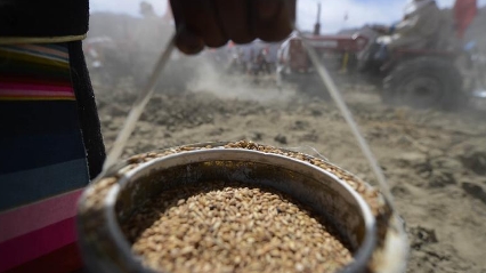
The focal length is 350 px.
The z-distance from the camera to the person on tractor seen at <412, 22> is 4.76 m.
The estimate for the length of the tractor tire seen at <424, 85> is 1.10 m.
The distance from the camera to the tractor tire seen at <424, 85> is 4.79 m.
